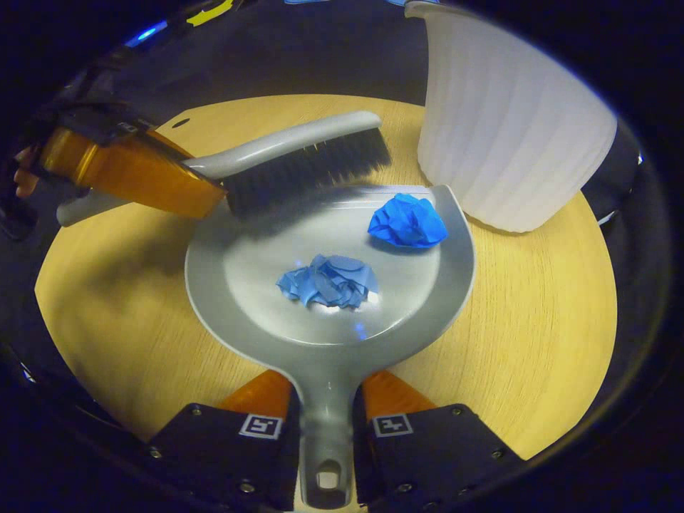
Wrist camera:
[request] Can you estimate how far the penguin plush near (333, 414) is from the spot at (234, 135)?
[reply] I don't see the penguin plush anywhere in the frame.
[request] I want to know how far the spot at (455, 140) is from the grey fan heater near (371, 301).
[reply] I'd need a view that shows the grey fan heater, and this one doesn't.
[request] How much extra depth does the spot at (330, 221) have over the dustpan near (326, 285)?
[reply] About 3.5 cm.
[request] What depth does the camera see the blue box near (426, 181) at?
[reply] The camera can't see the blue box from here.
